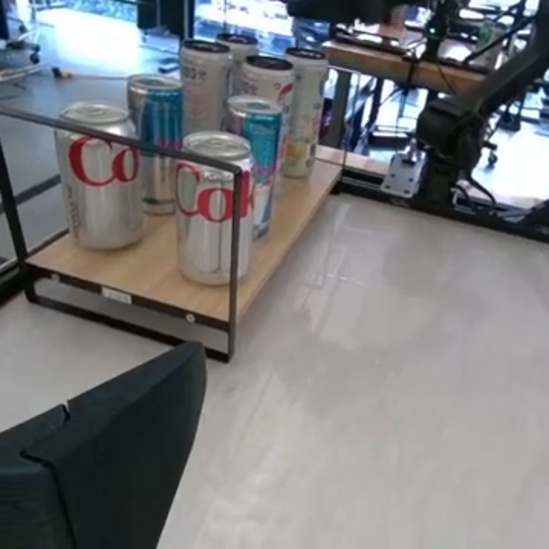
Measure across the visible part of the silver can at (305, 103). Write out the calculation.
Real size: about 15.8 cm
Opposite edges: (303, 177), (307, 50)
Size in the image = sqrt((307 - 303)^2 + (177 - 50)^2) = 127 px
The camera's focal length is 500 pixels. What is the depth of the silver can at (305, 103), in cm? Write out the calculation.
Depth = focal length * real size / size in the image = 500 * 15.8 / 127 = 62.2 cm
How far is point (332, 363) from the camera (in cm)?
46.0
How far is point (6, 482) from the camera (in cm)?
5.2
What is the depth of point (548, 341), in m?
0.54
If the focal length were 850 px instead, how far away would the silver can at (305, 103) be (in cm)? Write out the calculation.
Depth = focal length * real size / size in the image = 850 * 15.8 / 127 = 105.7 cm
